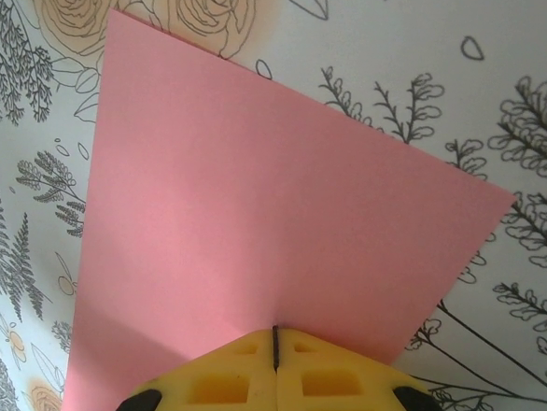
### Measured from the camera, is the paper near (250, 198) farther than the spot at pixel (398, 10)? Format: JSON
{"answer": true}

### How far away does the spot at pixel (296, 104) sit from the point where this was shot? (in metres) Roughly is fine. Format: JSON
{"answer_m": 0.07}

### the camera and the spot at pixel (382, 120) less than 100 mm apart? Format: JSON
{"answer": true}

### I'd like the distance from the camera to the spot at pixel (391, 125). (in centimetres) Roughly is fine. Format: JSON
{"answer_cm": 7}

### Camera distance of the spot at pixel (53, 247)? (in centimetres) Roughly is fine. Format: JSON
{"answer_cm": 13}

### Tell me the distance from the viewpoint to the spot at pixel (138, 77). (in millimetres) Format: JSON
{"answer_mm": 90}

